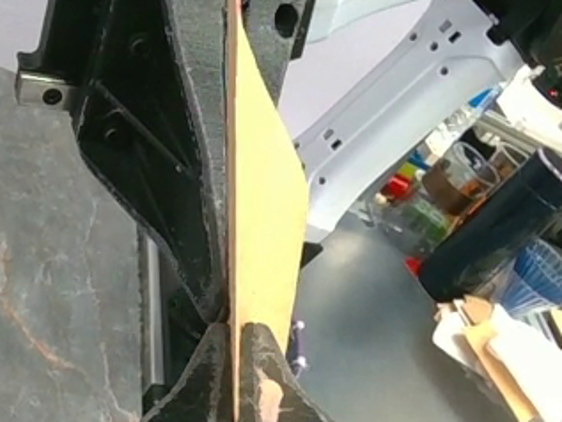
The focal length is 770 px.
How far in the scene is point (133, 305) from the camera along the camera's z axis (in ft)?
2.052

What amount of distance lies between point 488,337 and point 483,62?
413 mm

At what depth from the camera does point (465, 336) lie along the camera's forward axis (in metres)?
0.817

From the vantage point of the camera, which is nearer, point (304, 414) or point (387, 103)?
point (304, 414)

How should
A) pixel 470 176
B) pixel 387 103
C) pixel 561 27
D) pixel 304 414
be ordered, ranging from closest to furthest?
pixel 304 414 → pixel 561 27 → pixel 387 103 → pixel 470 176

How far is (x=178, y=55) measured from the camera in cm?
19.3

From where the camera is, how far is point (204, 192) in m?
0.192

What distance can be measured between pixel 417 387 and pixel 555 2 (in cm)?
42.5

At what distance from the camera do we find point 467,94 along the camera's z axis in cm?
51.6

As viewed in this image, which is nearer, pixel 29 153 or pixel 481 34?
pixel 481 34

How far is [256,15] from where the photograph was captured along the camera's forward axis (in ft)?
0.667

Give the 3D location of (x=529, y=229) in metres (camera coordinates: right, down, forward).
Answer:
(0.270, 0.021, 0.848)

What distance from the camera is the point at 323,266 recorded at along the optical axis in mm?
823

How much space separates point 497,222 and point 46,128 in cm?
48.9

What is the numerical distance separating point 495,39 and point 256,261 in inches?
15.38

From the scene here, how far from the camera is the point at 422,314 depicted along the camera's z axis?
0.872 meters

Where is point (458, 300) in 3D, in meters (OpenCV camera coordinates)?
(0.202, 0.103, 0.886)

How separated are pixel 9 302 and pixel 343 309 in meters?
0.354

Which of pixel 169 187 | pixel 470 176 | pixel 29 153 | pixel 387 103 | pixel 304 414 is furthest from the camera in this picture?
pixel 470 176

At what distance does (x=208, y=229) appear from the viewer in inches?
7.45

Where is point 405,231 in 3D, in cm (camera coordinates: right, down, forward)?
(15.8, 2.7, 99.1)

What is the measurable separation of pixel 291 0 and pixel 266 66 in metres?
0.019

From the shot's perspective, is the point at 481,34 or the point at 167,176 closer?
the point at 167,176
